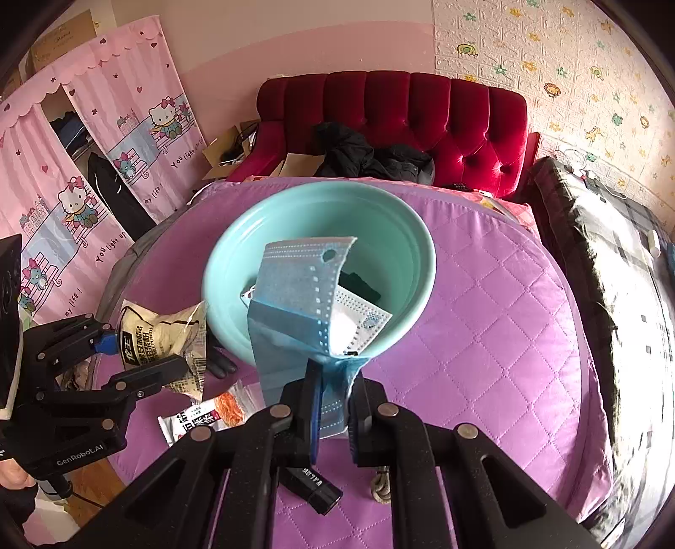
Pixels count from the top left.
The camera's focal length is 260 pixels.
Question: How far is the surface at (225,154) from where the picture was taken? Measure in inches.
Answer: About 46.8 in.

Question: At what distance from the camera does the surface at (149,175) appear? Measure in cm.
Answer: About 101.1 cm.

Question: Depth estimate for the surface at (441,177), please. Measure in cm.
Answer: About 98.0 cm.

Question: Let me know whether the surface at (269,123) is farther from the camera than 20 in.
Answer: Yes.

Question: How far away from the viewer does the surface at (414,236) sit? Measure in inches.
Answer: About 11.3 in.

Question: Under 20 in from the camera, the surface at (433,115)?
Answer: No.

